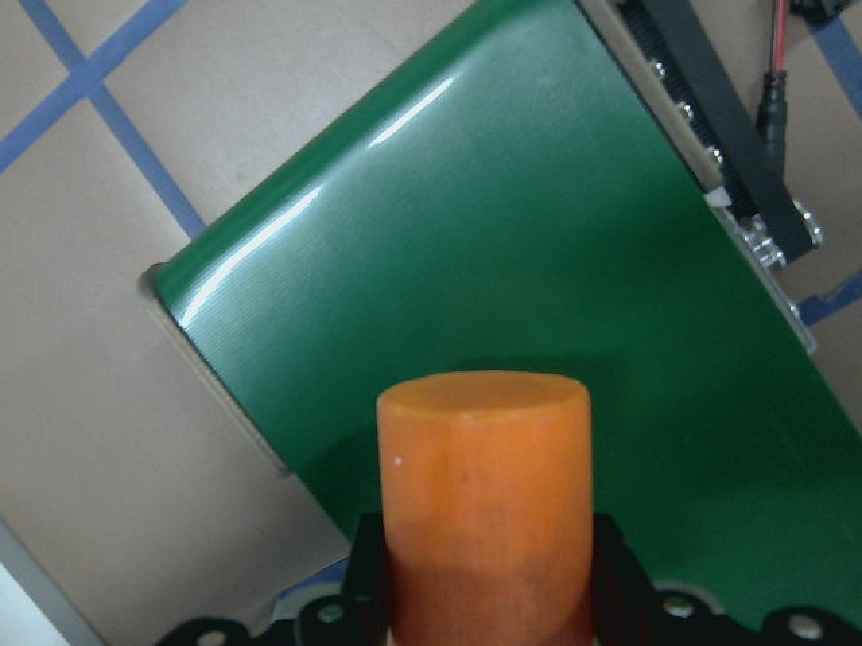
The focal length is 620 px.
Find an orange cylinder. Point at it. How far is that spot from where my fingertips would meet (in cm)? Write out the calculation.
Where the fingertips would meet: pixel (483, 549), depth ≈ 16.0 cm
Orange cylinder: pixel (486, 464), depth ≈ 12.2 cm
Ahead = object depth − fingertip depth = 12.2 − 16.0 = -3.8 cm
Right of the fingertips ≈ -0.2 cm
Down from the fingertips ≈ -3.0 cm
Total distance = √(ahead² + right² + down²) = √((-3.8)² + (-0.2)² + (-3.0)²) = 4.8 cm
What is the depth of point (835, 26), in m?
0.21
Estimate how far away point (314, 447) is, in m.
0.20
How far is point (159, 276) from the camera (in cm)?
19.7
